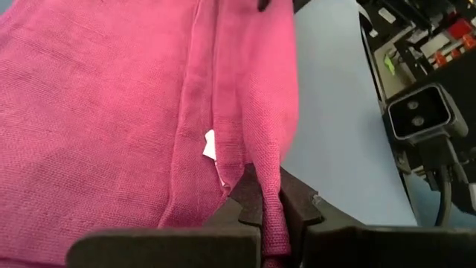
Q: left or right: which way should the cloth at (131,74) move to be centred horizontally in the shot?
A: Right.
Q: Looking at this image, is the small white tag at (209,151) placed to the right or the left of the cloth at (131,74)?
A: Right.
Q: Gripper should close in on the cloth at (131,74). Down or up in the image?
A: Up.
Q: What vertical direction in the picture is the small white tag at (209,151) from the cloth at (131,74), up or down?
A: Down.
